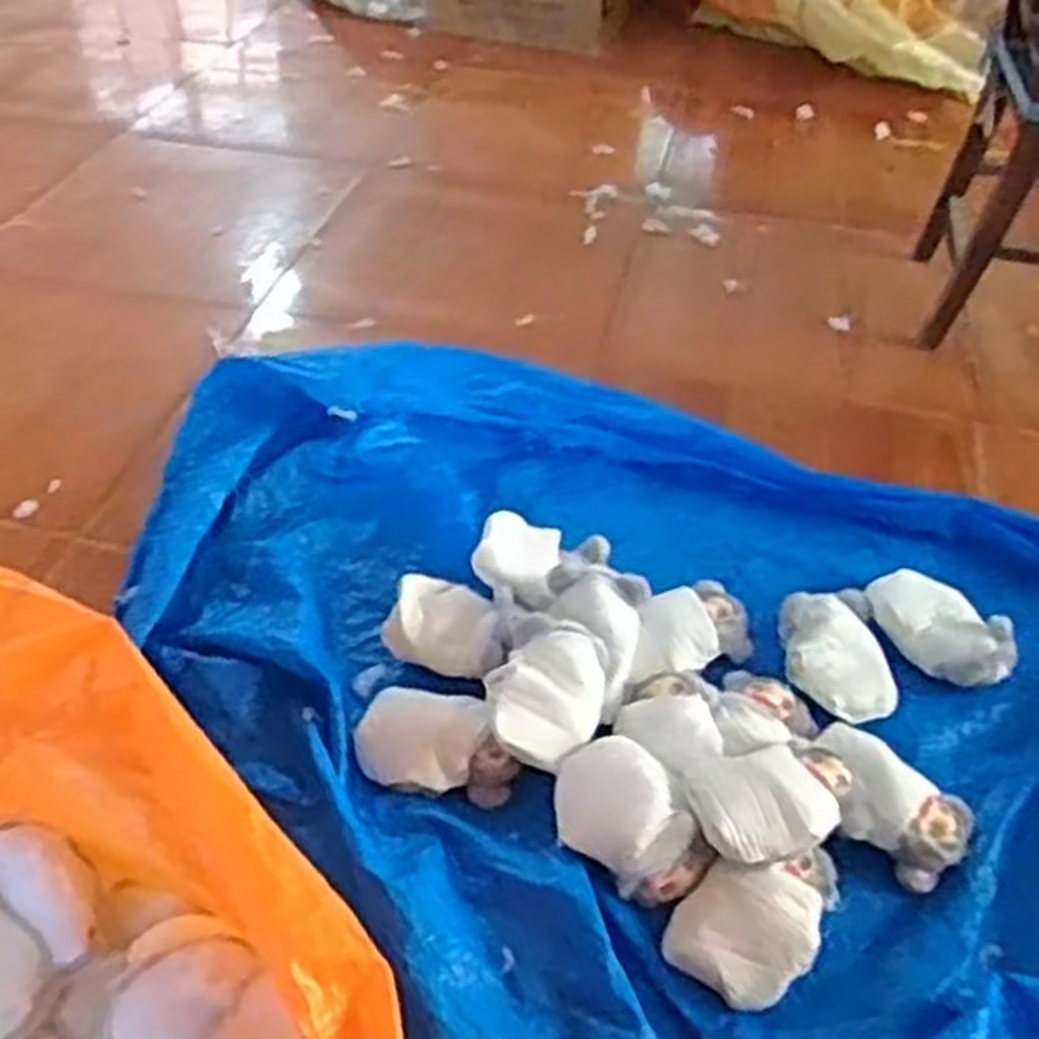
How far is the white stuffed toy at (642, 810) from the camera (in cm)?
110.2
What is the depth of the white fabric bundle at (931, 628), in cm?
134.5
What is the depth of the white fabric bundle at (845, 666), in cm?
129.2
